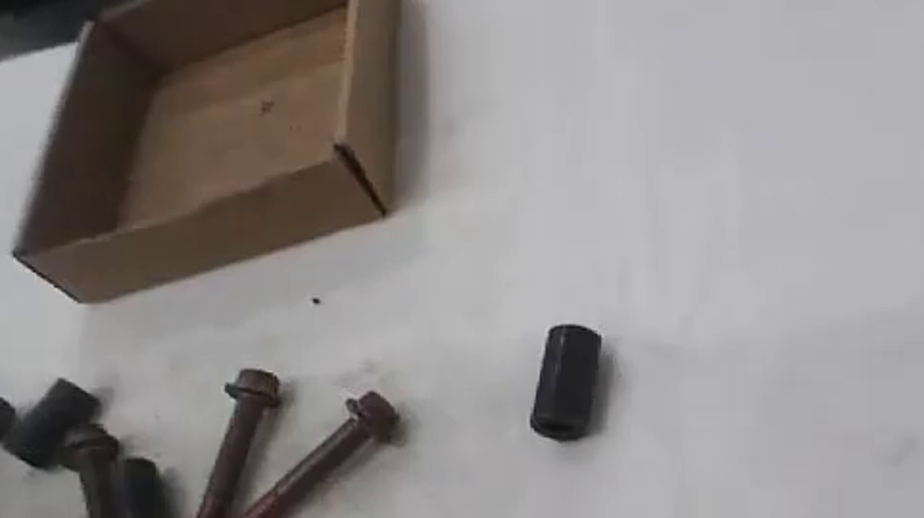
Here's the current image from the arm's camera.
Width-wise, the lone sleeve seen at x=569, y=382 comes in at 0.02 meters.
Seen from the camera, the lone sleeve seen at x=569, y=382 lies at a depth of 0.29 meters.
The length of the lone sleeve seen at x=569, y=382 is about 0.04 meters.
